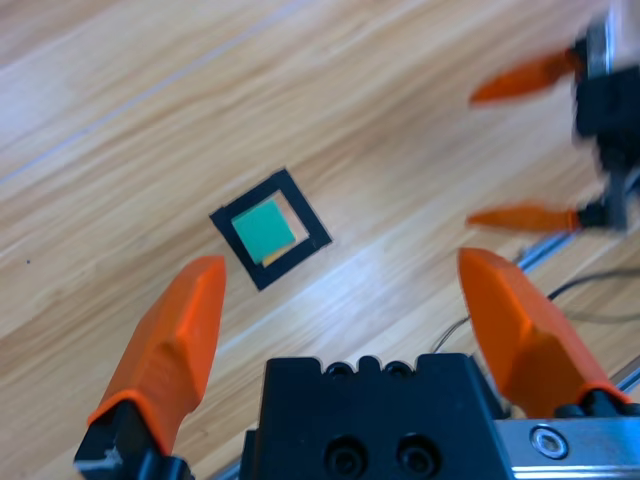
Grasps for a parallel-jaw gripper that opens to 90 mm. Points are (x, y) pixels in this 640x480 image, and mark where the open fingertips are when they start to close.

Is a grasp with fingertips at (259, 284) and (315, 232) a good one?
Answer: No

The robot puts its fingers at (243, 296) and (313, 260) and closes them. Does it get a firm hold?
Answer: No

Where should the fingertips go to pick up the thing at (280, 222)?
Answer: [[235, 246], [293, 215]]

